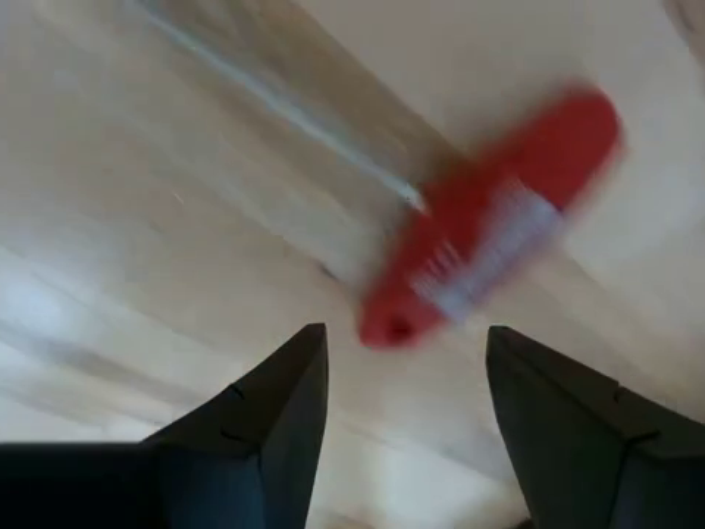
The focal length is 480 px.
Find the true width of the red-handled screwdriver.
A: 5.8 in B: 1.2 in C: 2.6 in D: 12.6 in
B
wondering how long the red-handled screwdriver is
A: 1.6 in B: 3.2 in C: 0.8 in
B
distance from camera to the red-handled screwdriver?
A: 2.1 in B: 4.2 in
B
